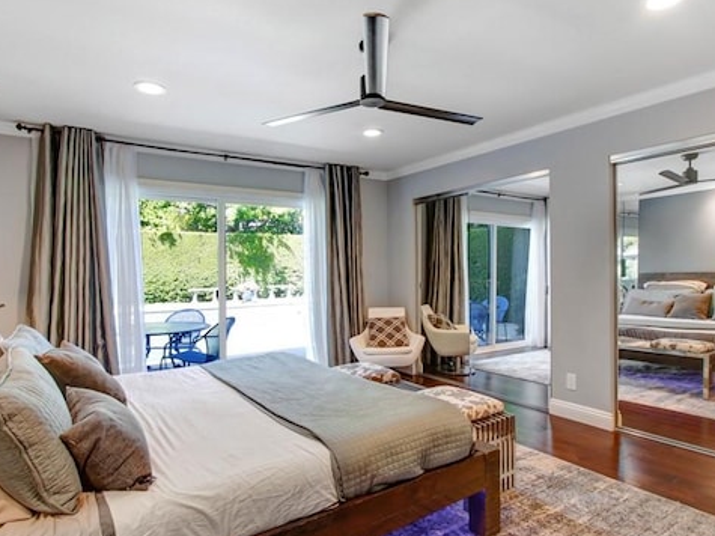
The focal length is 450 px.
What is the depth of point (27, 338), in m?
2.26
